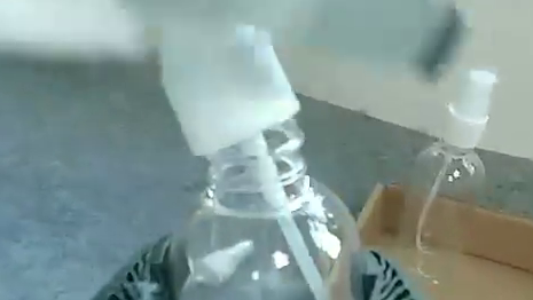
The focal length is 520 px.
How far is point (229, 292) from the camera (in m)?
0.10
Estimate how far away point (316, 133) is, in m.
0.50
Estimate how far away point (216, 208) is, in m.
0.10
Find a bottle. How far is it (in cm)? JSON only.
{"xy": [447, 175], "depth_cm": 29.8}
